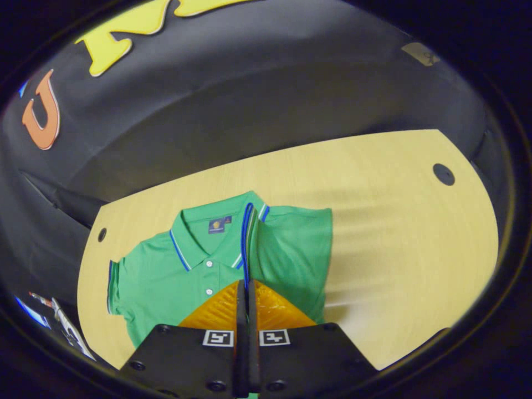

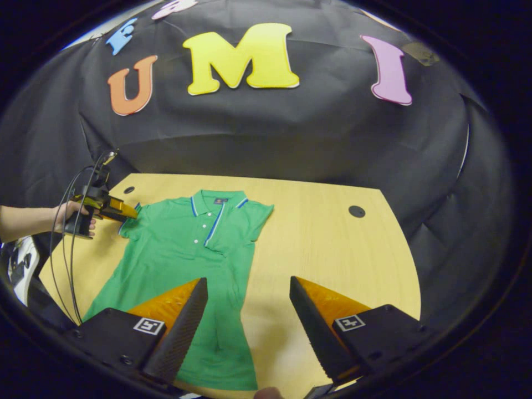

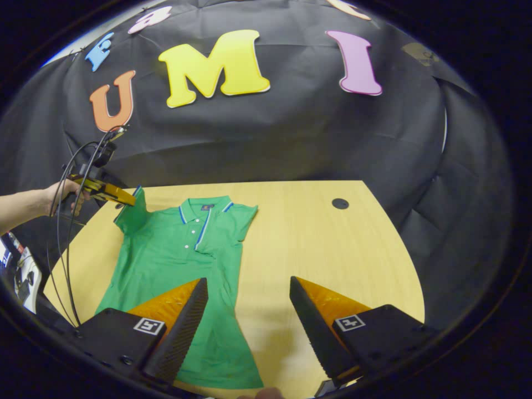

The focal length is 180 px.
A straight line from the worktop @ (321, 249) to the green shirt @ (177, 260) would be 33.2 cm long.
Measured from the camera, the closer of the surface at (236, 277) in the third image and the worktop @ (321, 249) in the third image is the surface at (236, 277) in the third image.
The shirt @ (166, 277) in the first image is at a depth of 22.8 cm.
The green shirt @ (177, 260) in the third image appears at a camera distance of 35.2 cm.
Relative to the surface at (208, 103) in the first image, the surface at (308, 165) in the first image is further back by 6.3 cm.
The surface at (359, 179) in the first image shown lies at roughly 25.1 cm from the camera.
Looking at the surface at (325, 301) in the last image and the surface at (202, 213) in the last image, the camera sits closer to the surface at (325, 301) in the last image.
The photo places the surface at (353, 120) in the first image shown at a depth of 27.4 cm.
